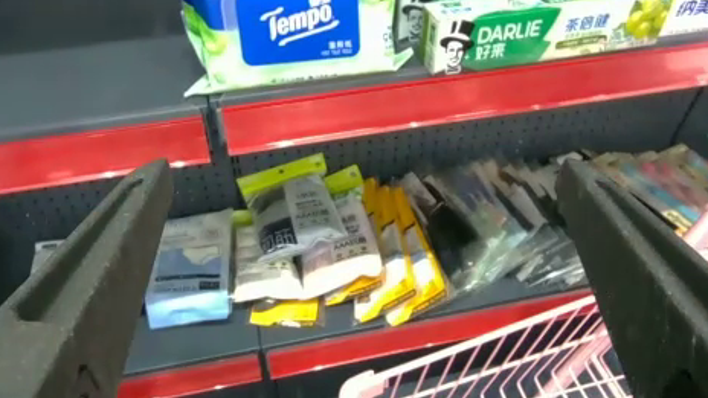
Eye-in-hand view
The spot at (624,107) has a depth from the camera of 97.4 centimetres.
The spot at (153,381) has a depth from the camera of 69.9 centimetres.
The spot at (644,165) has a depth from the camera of 98.4 centimetres.
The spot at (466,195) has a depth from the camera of 87.1 centimetres.
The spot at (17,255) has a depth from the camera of 80.7 centimetres.
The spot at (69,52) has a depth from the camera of 47.7 centimetres.
